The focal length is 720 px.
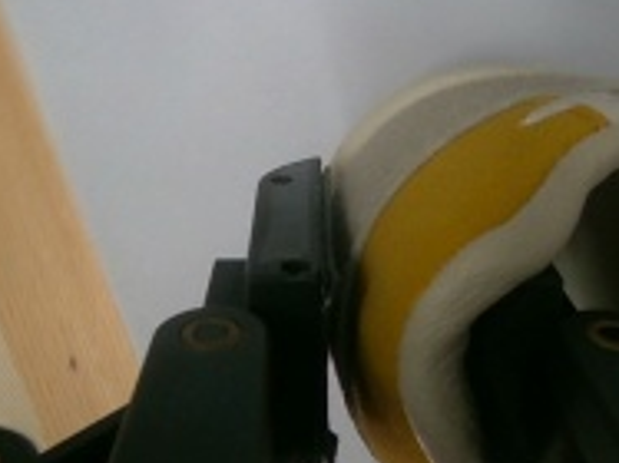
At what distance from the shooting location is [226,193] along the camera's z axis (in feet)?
0.471

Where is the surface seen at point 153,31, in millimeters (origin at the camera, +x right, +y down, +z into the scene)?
(-30, -39, 138)

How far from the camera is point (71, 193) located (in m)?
0.151

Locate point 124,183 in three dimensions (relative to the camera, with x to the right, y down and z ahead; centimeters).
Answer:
(-3.8, -1.0, 14.7)

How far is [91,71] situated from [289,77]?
0.133 feet

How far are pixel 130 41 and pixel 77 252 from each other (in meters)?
0.053

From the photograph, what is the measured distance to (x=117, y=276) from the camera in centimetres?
15.4

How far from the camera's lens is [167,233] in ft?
0.486

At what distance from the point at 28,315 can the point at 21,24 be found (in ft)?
0.235

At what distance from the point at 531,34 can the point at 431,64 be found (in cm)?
1.7

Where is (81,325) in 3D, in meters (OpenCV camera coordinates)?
(-0.054, 0.022, 0.171)

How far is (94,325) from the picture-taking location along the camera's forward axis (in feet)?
0.555

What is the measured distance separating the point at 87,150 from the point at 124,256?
23 mm

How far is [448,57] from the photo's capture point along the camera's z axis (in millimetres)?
113

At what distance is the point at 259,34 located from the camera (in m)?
0.135

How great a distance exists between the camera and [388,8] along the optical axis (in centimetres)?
13.0

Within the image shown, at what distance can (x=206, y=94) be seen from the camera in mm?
140
